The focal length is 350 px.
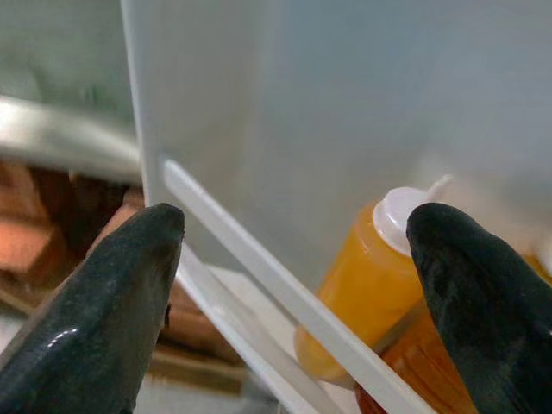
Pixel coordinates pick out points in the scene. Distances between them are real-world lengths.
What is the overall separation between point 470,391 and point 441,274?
0.080 ft

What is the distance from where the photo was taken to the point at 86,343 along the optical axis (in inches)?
2.18

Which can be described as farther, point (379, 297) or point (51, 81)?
point (51, 81)

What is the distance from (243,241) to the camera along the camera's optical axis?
0.631 feet

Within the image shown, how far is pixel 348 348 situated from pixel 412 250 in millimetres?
81

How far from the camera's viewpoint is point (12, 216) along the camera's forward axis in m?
0.54

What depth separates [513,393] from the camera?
63mm

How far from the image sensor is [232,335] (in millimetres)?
253

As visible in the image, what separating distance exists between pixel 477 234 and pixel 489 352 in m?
0.02

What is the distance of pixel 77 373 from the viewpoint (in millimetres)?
54

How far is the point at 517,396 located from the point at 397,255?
78mm

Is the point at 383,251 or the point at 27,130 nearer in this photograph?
the point at 383,251

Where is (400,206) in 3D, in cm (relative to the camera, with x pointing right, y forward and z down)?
(5.1, 14.2, 0.2)

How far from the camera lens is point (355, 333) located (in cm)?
18.2

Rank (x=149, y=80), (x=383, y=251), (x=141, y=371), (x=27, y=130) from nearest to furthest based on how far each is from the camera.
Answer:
1. (x=141, y=371)
2. (x=383, y=251)
3. (x=149, y=80)
4. (x=27, y=130)

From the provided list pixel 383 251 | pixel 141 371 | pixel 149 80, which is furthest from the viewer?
pixel 149 80

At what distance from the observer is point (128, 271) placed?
0.07 m

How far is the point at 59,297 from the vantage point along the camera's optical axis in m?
0.06

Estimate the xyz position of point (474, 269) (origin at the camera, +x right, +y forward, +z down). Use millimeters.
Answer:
(40, 70, 13)

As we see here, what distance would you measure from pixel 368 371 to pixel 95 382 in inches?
5.14

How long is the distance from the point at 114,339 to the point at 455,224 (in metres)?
0.07

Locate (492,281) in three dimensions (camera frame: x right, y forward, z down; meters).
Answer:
(0.041, 0.066, 0.015)

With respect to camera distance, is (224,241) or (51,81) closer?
(224,241)
